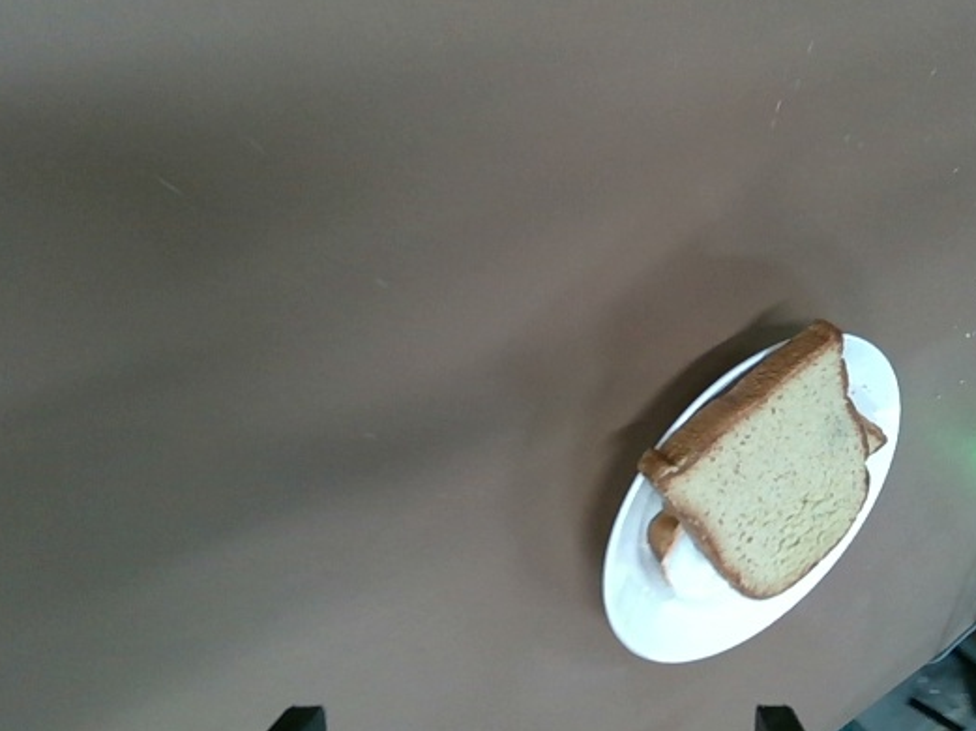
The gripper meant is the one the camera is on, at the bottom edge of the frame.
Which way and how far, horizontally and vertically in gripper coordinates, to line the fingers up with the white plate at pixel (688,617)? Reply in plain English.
You'd move 7.3 centimeters to the right and 7.1 centimeters down.
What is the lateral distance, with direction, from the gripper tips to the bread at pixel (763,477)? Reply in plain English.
Should be 9.6 centimeters to the right.
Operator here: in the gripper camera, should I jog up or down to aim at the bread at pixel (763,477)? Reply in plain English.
Camera frame says up.
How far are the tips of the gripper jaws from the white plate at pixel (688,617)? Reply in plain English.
Something like 30.7 centimeters.
